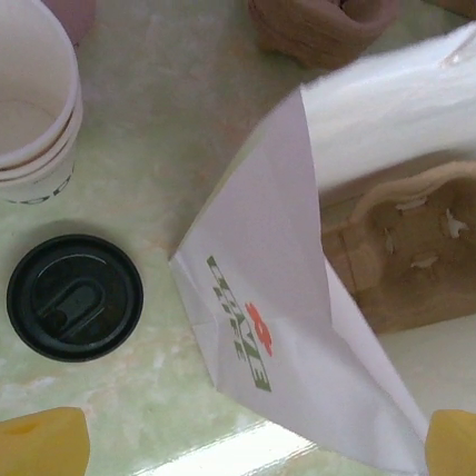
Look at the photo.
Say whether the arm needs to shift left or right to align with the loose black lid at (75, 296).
Left
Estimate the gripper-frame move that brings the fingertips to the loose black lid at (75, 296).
Left: 122 mm, then down: 87 mm, then forward: 173 mm
